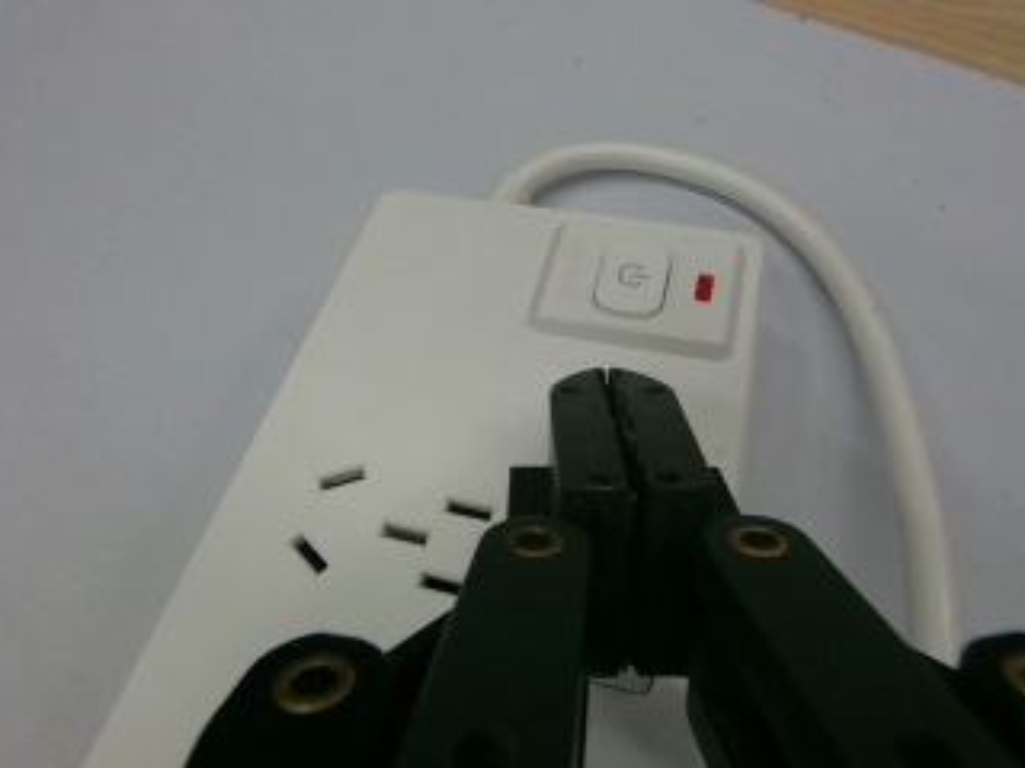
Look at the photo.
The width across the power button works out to 0.5 inches.
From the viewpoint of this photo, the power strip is 5.4 inches away.
